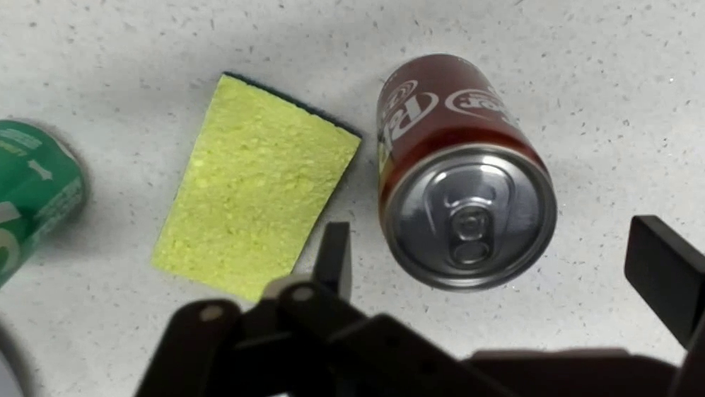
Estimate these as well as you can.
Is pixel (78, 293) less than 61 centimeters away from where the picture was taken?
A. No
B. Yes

B

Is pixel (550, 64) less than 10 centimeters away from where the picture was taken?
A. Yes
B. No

B

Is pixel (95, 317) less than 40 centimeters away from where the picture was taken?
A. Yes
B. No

A

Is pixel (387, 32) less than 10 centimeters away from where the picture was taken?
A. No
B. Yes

A

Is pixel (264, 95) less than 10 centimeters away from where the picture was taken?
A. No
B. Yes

A

